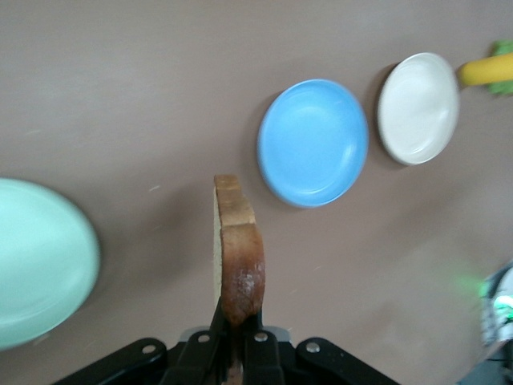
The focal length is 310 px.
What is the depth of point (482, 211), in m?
0.728
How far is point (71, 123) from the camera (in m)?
0.382
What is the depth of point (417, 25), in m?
0.551
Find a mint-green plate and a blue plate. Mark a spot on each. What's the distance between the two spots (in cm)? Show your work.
Mint-green plate: at (49, 242), depth ≈ 39.0 cm
Blue plate: at (314, 135), depth ≈ 50.8 cm
Offset in the image plane ≈ 39.0 cm
Depth offset = 50.8 - 39.0 = 11.8 cm
Distance = √(offset in the image plane² + depth offset²) = √(39.0² + 11.8²) = 40.7 cm
